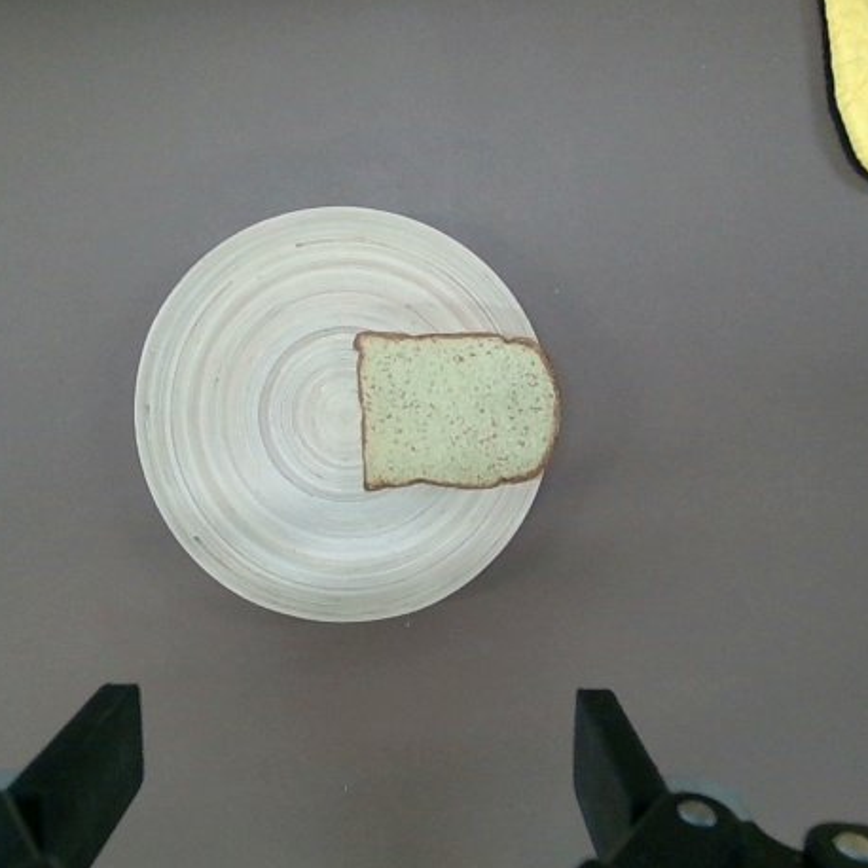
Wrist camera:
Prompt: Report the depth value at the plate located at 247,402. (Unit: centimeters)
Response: Depth: 54.5 cm.

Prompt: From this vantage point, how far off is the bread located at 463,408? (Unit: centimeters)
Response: Around 51.4 cm.

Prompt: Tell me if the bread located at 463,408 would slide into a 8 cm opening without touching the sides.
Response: No

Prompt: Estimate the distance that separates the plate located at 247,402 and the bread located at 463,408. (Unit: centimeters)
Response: I'd say 16.1 cm.

